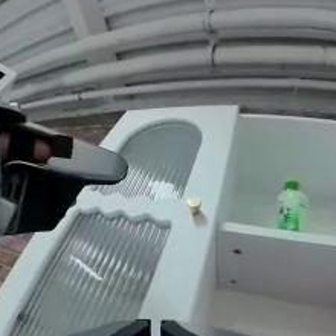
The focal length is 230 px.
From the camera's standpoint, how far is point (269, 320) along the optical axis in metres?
0.387

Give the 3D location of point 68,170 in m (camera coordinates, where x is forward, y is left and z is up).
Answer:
(0.184, 0.083, 0.000)

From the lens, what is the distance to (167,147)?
0.487 metres

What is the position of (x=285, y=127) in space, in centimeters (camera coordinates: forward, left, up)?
(51.3, -27.2, 10.0)

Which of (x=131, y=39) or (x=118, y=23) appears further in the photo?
(x=118, y=23)

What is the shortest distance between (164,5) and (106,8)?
0.390 meters

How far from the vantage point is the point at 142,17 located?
1.376 metres

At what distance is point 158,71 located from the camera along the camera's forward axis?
1.175m

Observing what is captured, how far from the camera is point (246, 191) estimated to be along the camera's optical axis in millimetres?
645

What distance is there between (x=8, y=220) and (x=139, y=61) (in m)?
1.183

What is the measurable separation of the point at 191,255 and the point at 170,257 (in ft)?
0.093

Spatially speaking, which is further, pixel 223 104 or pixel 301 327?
pixel 223 104

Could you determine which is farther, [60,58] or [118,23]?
[118,23]

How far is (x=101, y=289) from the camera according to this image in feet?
0.887

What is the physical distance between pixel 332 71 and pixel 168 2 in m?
0.976

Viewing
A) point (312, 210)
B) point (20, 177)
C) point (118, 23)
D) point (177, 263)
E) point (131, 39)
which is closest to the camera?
point (20, 177)

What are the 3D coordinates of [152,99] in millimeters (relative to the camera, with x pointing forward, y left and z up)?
(1400, 96, 416)

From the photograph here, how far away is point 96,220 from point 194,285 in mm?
198

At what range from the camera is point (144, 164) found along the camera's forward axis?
1.516 feet

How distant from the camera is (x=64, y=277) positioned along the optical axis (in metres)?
0.294

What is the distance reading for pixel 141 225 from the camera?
339mm

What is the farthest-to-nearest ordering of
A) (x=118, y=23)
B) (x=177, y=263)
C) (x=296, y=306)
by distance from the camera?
(x=118, y=23) > (x=296, y=306) > (x=177, y=263)

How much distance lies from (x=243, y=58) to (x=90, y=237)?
1006 mm
